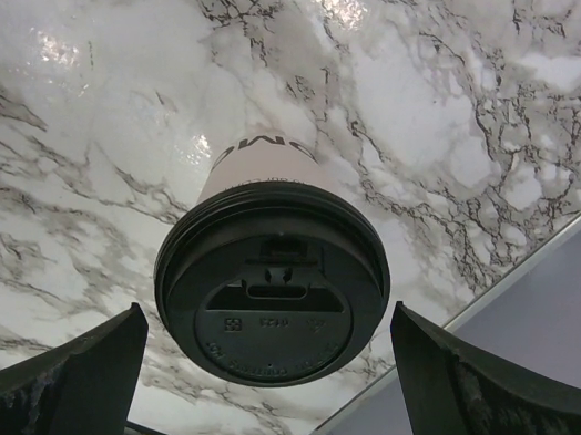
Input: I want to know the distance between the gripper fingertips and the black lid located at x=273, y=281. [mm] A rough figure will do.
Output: 12 millimetres
